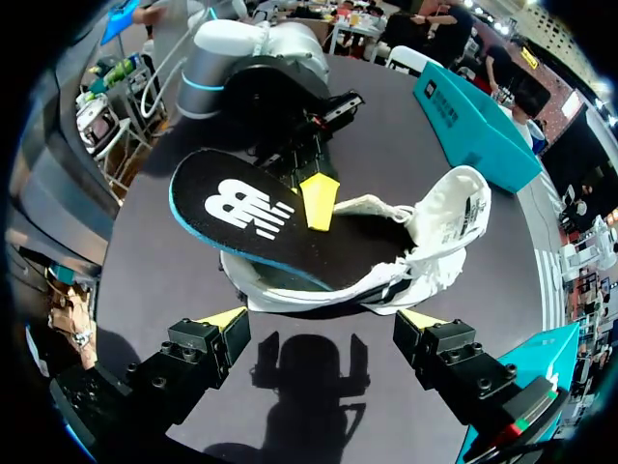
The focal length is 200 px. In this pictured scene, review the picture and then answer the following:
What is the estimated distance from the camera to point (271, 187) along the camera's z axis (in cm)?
12.6

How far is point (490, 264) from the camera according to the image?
0.287 m

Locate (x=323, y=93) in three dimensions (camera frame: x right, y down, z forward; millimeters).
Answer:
(1, -145, 167)

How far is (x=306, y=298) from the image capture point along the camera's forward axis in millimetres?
147

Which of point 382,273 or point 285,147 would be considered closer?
point 382,273

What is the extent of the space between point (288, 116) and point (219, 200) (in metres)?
0.114

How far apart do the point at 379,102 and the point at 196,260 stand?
0.523 meters

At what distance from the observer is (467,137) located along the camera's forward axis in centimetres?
30.2

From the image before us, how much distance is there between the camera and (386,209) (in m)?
0.160

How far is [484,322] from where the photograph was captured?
24.2 cm

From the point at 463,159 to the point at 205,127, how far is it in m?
0.542

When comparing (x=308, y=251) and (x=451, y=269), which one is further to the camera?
(x=451, y=269)

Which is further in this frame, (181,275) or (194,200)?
(181,275)

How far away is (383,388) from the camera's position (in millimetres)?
194

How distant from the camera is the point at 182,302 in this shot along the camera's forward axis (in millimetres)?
199

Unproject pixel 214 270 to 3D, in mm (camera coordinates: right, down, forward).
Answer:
(-132, 40, 223)

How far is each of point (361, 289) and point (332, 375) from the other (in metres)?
0.136

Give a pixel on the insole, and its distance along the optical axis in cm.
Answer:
[241, 210], 10.1 cm
